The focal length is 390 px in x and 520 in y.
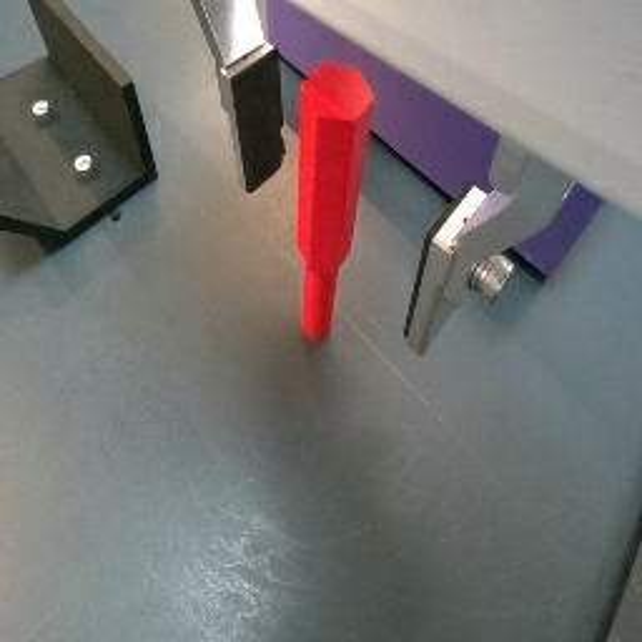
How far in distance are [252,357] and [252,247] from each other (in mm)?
52

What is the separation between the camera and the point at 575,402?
0.627 ft

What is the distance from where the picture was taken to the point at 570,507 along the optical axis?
0.559ft

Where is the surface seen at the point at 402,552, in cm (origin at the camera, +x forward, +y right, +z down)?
(15.9, 3.6, 7.1)

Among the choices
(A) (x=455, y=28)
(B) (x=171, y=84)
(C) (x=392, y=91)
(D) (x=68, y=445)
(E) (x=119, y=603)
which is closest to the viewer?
(A) (x=455, y=28)

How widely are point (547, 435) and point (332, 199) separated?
0.137 m

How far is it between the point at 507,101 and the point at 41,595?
189mm

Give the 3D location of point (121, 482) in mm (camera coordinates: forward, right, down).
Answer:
(164, -81, 51)

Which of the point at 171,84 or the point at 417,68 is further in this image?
the point at 171,84

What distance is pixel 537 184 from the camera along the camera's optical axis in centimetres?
8.6

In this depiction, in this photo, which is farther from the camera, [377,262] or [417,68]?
[377,262]

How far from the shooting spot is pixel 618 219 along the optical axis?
0.801 ft

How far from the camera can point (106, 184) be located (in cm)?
22.3

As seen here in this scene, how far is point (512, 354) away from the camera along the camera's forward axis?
0.200 metres

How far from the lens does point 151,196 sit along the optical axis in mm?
228

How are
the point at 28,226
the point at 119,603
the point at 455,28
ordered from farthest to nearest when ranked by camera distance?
the point at 28,226 → the point at 119,603 → the point at 455,28

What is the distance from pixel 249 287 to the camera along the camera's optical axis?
207 millimetres

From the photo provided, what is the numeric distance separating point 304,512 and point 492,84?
0.138 meters

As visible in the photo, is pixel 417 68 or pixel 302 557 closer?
pixel 417 68

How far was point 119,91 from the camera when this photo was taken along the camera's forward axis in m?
0.196

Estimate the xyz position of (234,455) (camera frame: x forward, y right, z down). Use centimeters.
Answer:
(17.1, -3.5, 4.4)

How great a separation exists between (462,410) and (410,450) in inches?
1.23

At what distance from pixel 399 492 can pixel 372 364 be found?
1.85 inches
